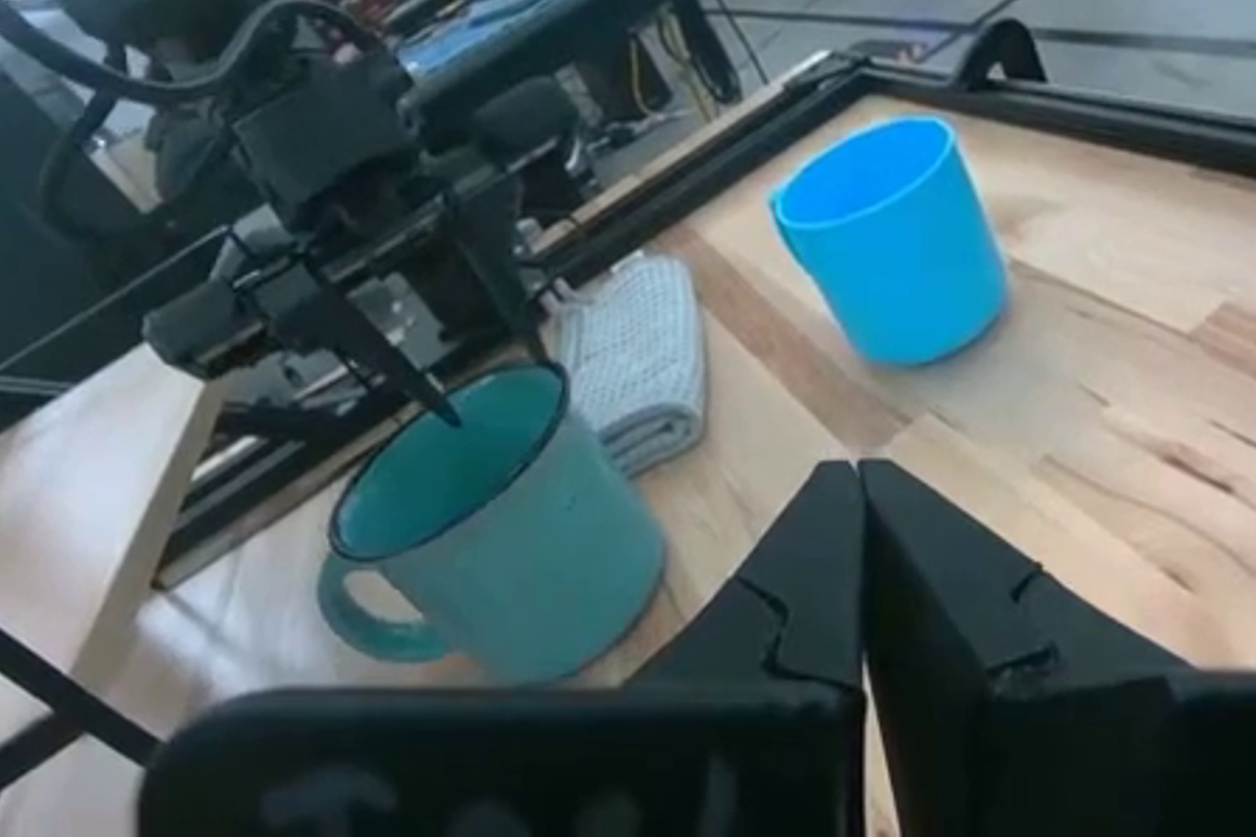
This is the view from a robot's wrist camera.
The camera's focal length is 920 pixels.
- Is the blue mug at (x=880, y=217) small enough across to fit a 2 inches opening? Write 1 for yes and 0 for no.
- 0
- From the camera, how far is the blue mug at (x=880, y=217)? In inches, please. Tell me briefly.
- About 15 inches.
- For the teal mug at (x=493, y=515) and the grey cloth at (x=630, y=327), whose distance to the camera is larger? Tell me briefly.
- The grey cloth is the more distant one.
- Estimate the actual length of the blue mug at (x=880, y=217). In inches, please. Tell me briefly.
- It's 5 inches long.
